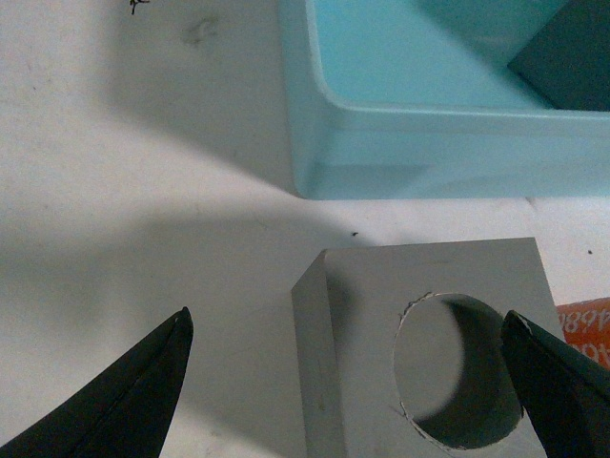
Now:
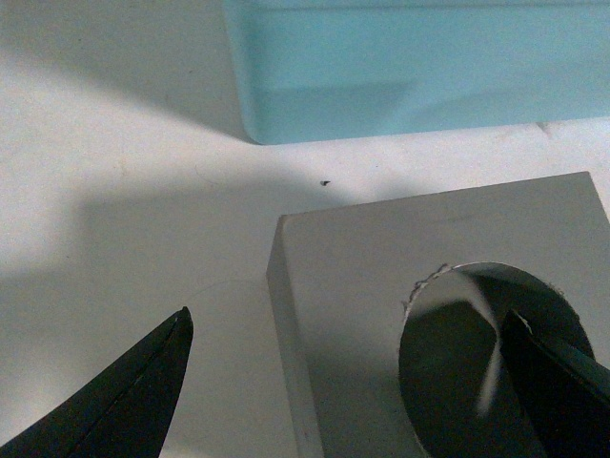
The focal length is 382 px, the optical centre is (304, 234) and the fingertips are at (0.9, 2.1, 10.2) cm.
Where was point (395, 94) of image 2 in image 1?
[416, 174]
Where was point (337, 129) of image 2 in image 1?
[369, 192]
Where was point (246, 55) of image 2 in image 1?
[315, 144]
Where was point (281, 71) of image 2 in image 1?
[339, 155]
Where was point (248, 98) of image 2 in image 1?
[307, 167]
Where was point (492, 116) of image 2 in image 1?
[489, 192]
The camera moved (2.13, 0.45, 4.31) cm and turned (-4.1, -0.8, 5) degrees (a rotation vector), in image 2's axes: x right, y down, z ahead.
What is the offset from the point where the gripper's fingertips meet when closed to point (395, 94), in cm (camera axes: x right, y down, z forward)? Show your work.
Match in image 1: (416, 174)
Lens distortion: small
With the camera's turn undone = (416, 174) rotated by (4.1, 0.8, -5) degrees = (417, 135)
Parallax in y = 135 - 94 = 41 px
Pixels from centre = 135 - 234 = -99 px
Depth = (focal length · move down - pixels from centre · move ahead) / parallax = (382 · 0.45 - (-99) · 4.31) / 41 = (171.9 - (-426.69)) / 41 = 598.59 / 41 = 14.6 cm
Right of the camera = (x - centre x) · depth / focal length = (395 - 304) · 14.6 / 382 = 3.5 cm
Down from the camera = (y - centre y) · depth / focal length = (94 - 234) · 14.6 / 382 = -5.4 cm
Offset = (right, down, depth) - fingertips = (3.5, -5.4, 14.6) - (0.9, 2.1, 10.2) = (2.6, -7.5, 4.4) cm
Is that point where the fingertips would close? no
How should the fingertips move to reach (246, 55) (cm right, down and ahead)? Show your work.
Match in image 1: (315, 144)
Lens distortion: small
With the camera's turn undone = (315, 144) rotated by (4.1, 0.8, -5) degrees = (311, 114)
Parallax in x = 311 - 246 = 65 px
Pixels from centre = 311 - 304 = 7 px
Depth = (focal length · move right - pixels from centre · move ahead) / parallax = (382 · 2.13 - 7 · 4.31) / 65 = (813.66 - 30.17) / 65 = 783.49 / 65 = 12.1 cm
Right of the camera = (x - centre x) · depth / focal length = (246 - 304) · 12.1 / 382 = -1.8 cm
Down from the camera = (y - centre y) · depth / focal length = (55 - 234) · 12.1 / 382 = -5.7 cm
Offset = (right, down, depth) - fingertips = (-1.8, -5.7, 12.1) - (0.9, 2.1, 10.2) = (-2.7, -7.8, 1.9) cm
Is that point where the fingertips would close? no
